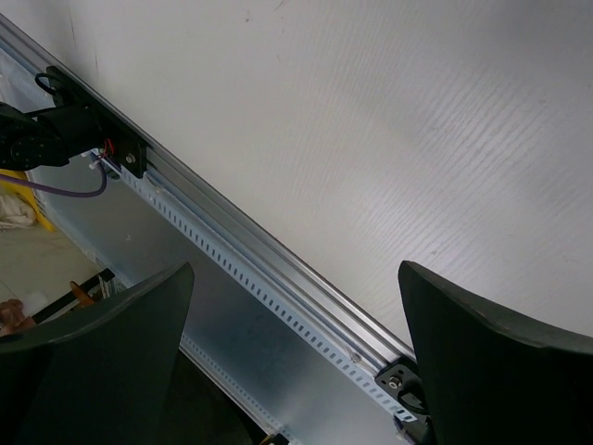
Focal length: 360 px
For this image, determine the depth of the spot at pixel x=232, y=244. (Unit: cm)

approx. 47.5 cm

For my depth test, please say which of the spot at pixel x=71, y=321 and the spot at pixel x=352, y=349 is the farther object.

the spot at pixel x=352, y=349

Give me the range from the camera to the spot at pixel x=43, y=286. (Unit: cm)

approx. 248.3 cm

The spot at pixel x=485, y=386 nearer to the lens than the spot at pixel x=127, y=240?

yes

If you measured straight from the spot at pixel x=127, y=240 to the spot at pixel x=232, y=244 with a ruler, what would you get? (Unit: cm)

approx. 33.5 cm

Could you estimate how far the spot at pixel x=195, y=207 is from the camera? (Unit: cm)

approx. 48.1 cm

